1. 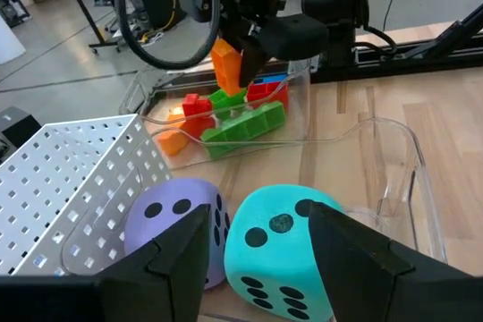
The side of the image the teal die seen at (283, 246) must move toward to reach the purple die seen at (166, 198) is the left.
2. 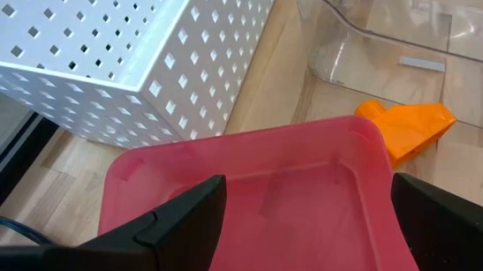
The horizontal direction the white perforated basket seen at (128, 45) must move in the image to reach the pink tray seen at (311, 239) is right.
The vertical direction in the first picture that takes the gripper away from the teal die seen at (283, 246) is up.
